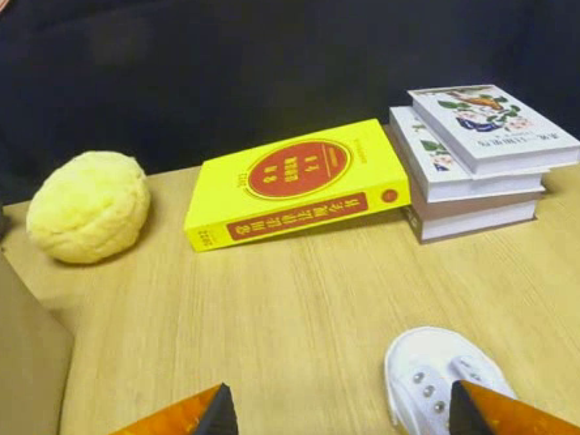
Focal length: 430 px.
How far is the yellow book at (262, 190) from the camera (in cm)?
52.1
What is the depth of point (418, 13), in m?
0.643
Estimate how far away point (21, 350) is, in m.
0.271
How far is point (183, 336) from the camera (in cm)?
38.4
